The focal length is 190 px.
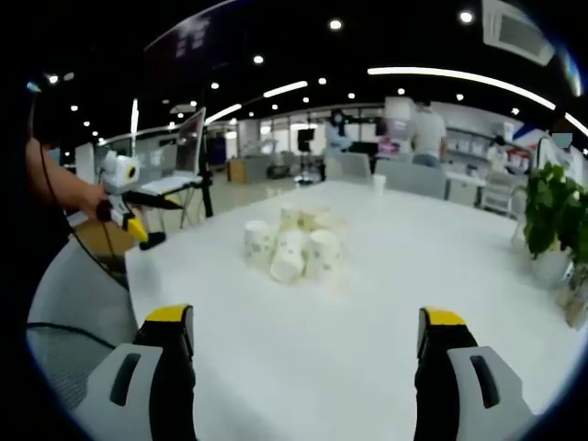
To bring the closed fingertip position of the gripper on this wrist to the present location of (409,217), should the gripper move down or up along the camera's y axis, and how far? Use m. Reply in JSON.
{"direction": "up", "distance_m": 0.077}

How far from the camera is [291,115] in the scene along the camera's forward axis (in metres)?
5.008

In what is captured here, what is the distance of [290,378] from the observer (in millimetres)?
170

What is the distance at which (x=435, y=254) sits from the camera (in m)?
0.399

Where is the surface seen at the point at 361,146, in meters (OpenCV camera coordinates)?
(1.471, -1.963, 4.574)

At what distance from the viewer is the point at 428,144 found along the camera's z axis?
182.6 centimetres

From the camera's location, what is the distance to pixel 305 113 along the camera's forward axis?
494.8 centimetres

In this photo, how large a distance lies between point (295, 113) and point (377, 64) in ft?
9.481

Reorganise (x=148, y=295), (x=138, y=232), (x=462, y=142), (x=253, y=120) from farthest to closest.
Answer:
(x=253, y=120), (x=462, y=142), (x=148, y=295), (x=138, y=232)

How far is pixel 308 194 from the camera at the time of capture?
0.951m

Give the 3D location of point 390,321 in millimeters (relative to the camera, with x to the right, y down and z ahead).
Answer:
(127, 144, 242)

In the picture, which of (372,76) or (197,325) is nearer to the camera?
(197,325)

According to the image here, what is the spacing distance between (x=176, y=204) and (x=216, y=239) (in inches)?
6.75

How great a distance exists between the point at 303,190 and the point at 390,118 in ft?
8.203

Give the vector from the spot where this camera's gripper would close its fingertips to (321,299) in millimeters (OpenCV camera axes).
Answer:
(17, 68, 172)

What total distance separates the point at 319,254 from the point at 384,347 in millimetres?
177

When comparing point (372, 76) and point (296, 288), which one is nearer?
point (296, 288)

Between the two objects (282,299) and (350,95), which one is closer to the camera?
(282,299)

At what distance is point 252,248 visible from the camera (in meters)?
0.371

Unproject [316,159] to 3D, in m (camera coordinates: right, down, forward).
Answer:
(0.325, -1.656, 4.872)

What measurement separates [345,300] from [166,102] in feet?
18.316

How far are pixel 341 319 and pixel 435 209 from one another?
72.4 centimetres

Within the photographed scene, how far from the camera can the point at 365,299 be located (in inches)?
11.55

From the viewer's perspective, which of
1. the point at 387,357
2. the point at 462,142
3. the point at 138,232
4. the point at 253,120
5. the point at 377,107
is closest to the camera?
the point at 387,357

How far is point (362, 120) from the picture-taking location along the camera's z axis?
15.310 feet

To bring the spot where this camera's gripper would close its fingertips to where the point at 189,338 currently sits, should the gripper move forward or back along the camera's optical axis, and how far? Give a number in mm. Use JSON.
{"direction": "back", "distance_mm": 56}

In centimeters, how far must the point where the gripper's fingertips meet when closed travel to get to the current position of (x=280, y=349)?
14.0
